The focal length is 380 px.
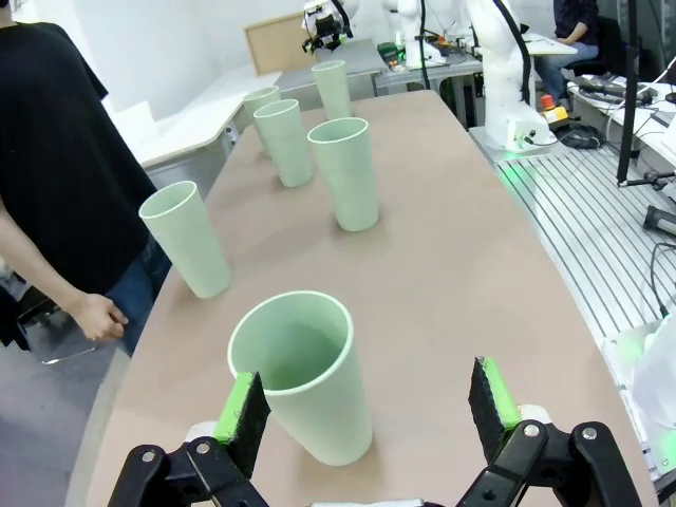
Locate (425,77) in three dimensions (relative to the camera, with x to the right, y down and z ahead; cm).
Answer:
(43.5, -108.1, 188.8)

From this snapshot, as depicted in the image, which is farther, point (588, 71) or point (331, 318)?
point (588, 71)

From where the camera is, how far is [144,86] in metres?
1.921

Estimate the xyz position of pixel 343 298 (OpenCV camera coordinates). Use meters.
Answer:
(-0.003, 0.032, 0.497)

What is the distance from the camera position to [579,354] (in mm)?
356

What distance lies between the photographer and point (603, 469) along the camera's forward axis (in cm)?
6.8

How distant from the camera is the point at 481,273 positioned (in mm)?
480

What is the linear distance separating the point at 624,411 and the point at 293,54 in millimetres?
2554

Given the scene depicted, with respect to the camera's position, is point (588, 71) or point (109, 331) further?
point (588, 71)

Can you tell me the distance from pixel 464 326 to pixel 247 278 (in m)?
0.330

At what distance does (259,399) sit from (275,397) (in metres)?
0.096

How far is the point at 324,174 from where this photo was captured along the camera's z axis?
1.794ft

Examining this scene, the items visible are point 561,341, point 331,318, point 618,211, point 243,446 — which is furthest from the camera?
point 618,211

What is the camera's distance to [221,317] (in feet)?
1.702

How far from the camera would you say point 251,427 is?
118mm

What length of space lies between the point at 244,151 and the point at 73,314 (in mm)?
620

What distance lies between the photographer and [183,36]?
247.0 centimetres

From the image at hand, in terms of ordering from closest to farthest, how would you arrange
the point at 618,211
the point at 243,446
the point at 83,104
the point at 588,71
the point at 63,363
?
the point at 243,446 < the point at 83,104 < the point at 618,211 < the point at 63,363 < the point at 588,71

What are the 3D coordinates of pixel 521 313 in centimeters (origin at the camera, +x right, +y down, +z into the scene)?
(20.6, 4.6, 41.7)

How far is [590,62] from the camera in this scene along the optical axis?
2.022 meters

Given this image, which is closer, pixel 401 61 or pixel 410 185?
pixel 410 185

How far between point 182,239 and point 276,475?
31.9 centimetres

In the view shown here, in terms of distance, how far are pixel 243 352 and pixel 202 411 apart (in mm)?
195
